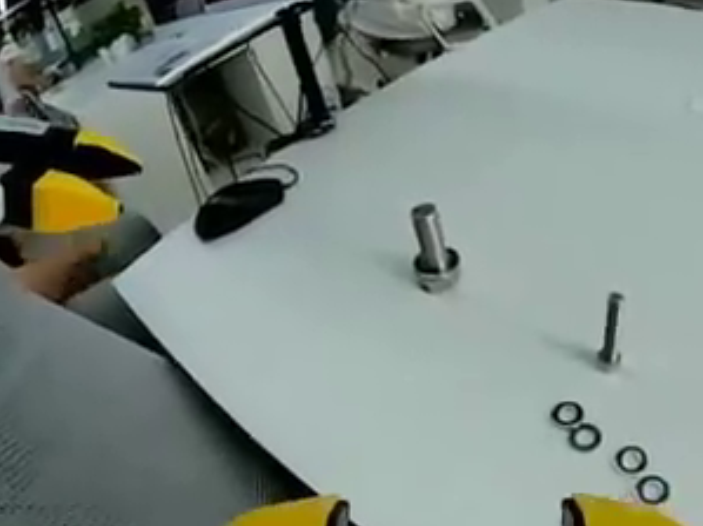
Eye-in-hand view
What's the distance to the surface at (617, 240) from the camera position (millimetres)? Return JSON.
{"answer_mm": 361}
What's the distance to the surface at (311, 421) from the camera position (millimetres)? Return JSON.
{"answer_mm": 324}
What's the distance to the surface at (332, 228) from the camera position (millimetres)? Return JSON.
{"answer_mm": 490}
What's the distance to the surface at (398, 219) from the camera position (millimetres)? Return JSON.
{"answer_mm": 471}
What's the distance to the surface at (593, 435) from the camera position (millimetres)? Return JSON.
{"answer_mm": 250}
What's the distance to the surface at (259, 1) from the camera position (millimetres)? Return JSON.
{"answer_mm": 716}
